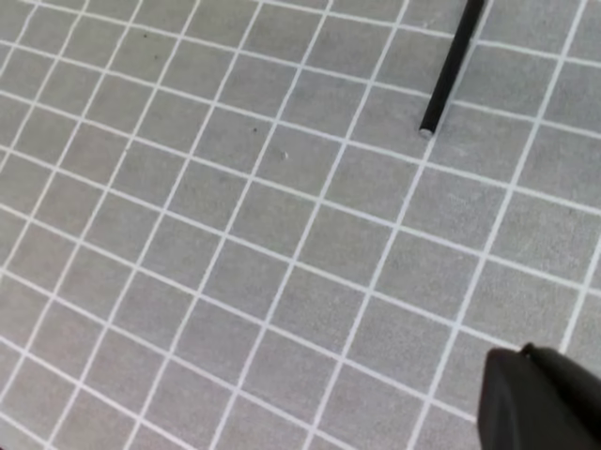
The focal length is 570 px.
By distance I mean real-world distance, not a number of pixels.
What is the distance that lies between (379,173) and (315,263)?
6.4 cm

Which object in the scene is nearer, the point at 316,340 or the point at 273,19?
the point at 316,340

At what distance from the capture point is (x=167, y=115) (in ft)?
1.282

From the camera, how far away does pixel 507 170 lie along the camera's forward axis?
1.014ft

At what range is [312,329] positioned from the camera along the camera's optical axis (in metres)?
0.321

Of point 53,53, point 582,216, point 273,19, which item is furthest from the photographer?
point 53,53

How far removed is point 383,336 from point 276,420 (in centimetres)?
7.5

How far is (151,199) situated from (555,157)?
0.798ft

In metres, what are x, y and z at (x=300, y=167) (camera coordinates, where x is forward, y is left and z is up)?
(0.349, -0.006, 0.046)

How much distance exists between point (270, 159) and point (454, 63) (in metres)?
0.121

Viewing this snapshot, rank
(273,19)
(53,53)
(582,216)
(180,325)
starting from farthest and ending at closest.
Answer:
(53,53) → (273,19) → (180,325) → (582,216)

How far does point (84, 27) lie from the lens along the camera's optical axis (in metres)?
0.437

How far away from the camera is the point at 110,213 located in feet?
1.262

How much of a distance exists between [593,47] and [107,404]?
345 millimetres

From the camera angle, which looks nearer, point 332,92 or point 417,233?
point 417,233

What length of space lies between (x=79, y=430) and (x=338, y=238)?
19.6 cm

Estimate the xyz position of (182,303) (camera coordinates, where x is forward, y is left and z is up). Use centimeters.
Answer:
(35.1, 6.6, -3.8)

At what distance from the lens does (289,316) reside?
0.327 m

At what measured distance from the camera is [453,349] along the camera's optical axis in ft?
0.965

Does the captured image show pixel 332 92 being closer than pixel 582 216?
No

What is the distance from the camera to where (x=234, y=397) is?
325 mm

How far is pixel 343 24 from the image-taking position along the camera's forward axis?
0.366 metres

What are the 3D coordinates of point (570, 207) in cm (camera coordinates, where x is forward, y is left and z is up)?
(29.4, -14.3, 1.8)
